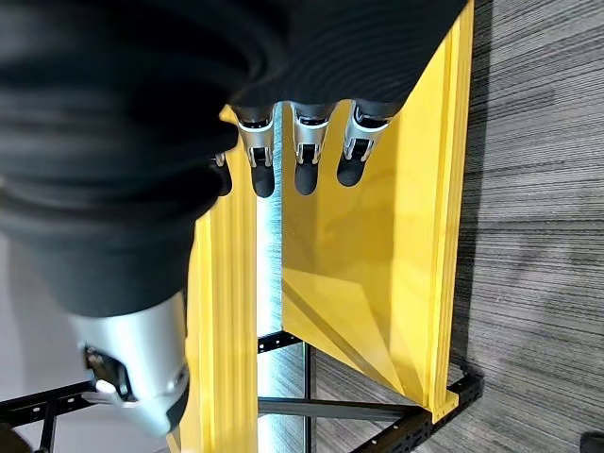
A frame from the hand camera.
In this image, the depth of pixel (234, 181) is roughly 24 cm.
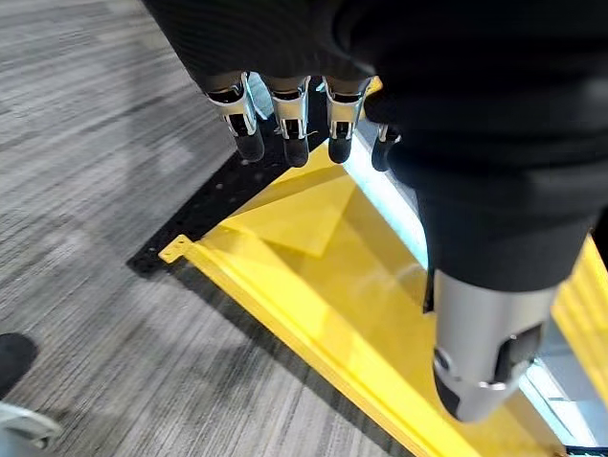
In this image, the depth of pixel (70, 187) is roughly 50 cm.
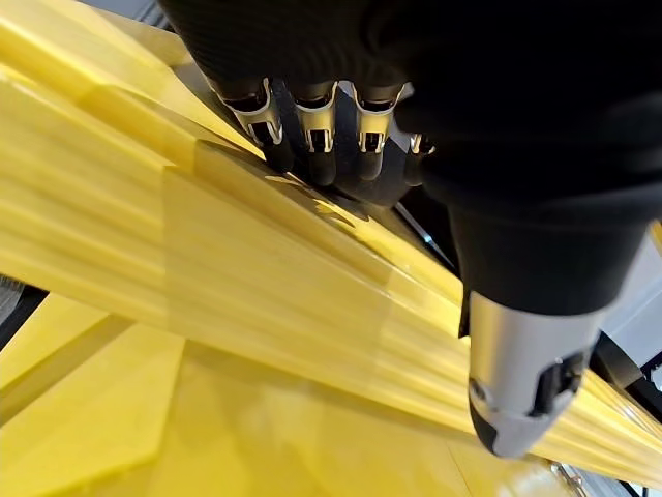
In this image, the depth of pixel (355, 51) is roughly 7 cm.
